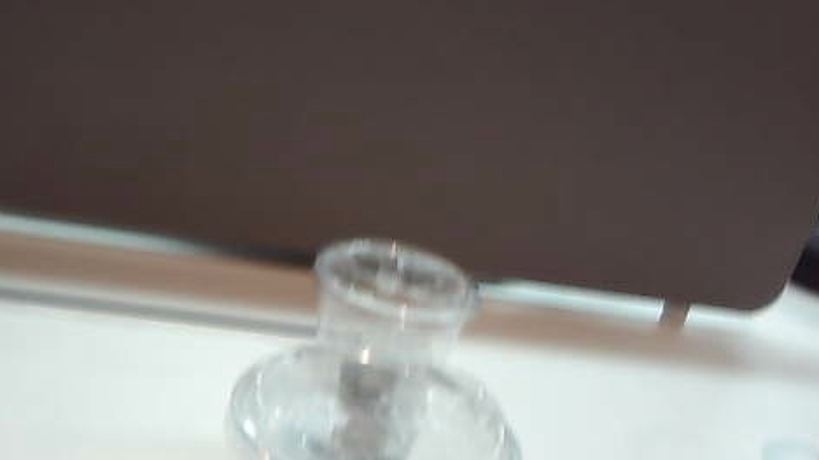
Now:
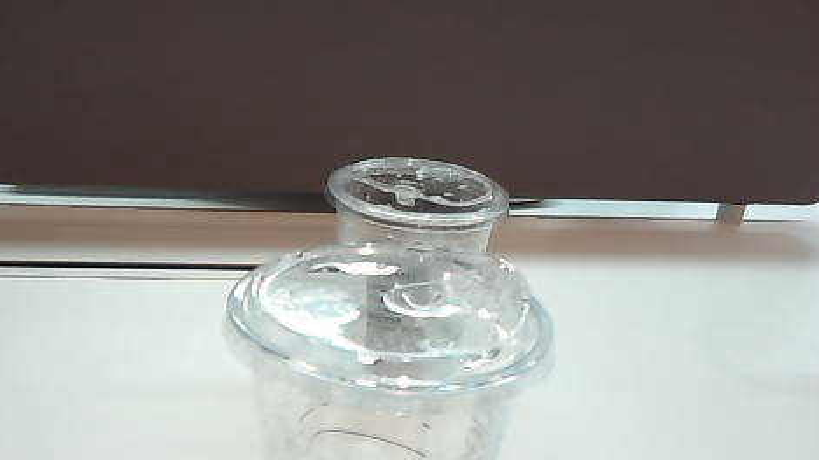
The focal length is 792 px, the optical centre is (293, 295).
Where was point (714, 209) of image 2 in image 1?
[659, 306]
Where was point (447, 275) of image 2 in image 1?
[430, 394]
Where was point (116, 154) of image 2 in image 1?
[104, 193]
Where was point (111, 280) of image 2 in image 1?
[86, 319]
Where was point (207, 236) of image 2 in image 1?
[183, 283]
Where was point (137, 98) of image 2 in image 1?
[132, 143]
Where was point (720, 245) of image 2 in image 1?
[664, 346]
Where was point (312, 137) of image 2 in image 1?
[296, 199]
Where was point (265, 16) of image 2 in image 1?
[265, 82]
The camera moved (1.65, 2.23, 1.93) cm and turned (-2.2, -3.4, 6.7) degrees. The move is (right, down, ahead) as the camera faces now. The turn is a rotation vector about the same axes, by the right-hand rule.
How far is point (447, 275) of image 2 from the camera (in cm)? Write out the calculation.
Same point in image 1: (430, 394)
Lens distortion: small
With the camera's turn undone = (430, 394) rotated by (2.2, 3.4, -6.7) degrees = (487, 345)
Disparity in y = 345 - 275 = 70 px
Pixels from centre = 345 - 295 = 50 px
Depth = (focal length * move down - pixels from centre * move ahead) / disparity = (792 * 2.23 - 50 * 1.93) / 70 = (1766.16 - 96.5) / 70 = 1669.66 / 70 = 23.9 cm
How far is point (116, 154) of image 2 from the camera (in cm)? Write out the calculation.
Same point in image 1: (104, 193)
Lens distortion: small
With the camera's turn undone = (104, 193) rotated by (2.2, 3.4, -6.7) degrees = (140, 183)
Disparity in y = 183 - 154 = 29 px
Pixels from centre = 183 - 295 = -112 px
Depth = (focal length * move down - pixels from centre * move ahead) / disparity = (792 * 2.23 - (-112) * 1.93) / 29 = (1766.16 - (-216.16)) / 29 = 1982.32 / 29 = 68.4 cm
